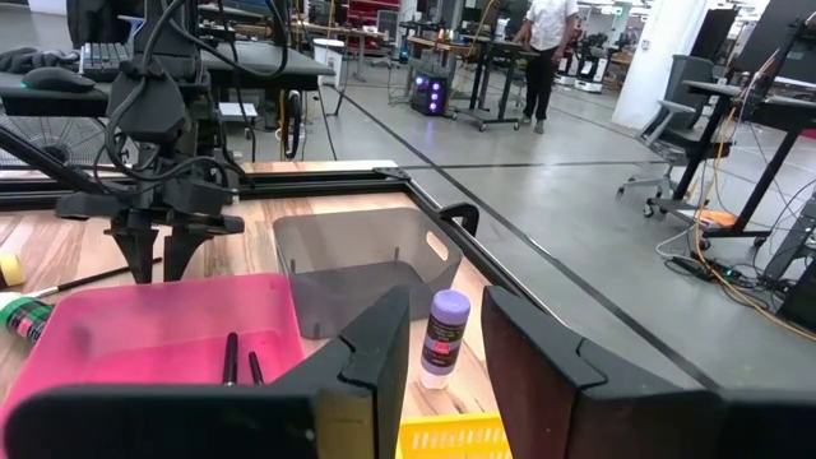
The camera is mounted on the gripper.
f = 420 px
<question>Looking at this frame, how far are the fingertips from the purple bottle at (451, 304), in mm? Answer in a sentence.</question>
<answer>The gap between the jaw tips and the purple bottle at (451, 304) is about 255 mm.</answer>
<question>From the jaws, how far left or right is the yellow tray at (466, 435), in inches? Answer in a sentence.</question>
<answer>The side offset from the fingertips to the yellow tray at (466, 435) works out to 1.3 in to the right.</answer>
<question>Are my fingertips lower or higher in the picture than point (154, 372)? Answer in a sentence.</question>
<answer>In the picture, the fingertips appear higher than point (154, 372).</answer>
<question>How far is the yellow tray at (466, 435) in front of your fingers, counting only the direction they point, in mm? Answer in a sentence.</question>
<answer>The axial distance from the jaws to the yellow tray at (466, 435) is 140 mm.</answer>
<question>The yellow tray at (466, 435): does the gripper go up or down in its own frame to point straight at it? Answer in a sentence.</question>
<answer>In the gripper frame, pointing straight at the yellow tray at (466, 435) requires the gripper to move down.</answer>
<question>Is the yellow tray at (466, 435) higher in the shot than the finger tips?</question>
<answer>No.</answer>
